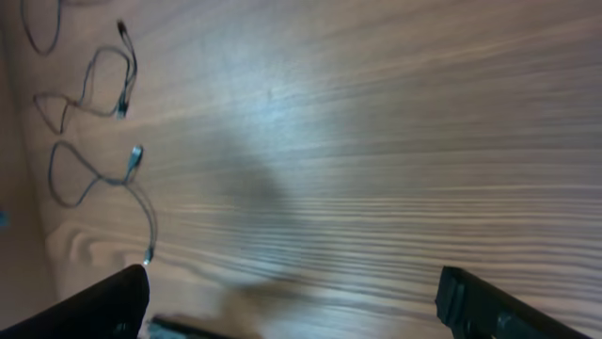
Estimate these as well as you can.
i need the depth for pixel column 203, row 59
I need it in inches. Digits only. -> 16.8
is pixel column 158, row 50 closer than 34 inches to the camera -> yes
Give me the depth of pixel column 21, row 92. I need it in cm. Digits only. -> 70.5
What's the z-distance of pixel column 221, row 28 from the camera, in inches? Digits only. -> 15.9
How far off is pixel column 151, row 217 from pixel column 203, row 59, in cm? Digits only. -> 29.1
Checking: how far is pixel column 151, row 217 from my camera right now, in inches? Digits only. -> 21.1
